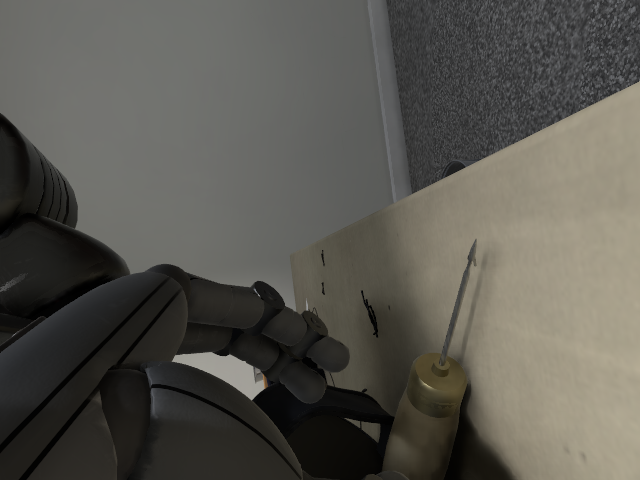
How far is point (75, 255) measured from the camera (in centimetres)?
18.2

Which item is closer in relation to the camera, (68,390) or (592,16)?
(68,390)

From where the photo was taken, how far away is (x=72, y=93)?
7.000 feet

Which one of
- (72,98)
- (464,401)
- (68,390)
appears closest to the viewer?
(68,390)

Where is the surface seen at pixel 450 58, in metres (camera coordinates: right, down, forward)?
(0.501, -0.697, 1.736)

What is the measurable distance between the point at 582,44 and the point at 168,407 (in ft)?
4.229

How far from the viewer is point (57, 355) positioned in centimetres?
7.1

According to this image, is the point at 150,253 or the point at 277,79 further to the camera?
the point at 277,79

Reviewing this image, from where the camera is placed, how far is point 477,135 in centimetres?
160.1

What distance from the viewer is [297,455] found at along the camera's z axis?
0.224m

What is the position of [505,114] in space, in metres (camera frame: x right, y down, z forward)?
(0.582, -0.394, 1.418)

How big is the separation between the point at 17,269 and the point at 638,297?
197 mm

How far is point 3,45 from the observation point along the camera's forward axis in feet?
6.910

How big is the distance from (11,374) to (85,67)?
2.489 metres

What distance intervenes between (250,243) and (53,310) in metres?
2.036

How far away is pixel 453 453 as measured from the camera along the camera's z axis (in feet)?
0.583

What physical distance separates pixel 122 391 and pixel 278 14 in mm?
2517

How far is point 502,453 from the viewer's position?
0.139 m

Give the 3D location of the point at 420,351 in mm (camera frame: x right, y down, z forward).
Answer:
(45, 50, 203)

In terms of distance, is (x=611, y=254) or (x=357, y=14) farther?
(x=357, y=14)

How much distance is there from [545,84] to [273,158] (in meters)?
1.324

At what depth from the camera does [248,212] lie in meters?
2.208

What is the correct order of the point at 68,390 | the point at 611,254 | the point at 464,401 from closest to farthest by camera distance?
1. the point at 68,390
2. the point at 611,254
3. the point at 464,401
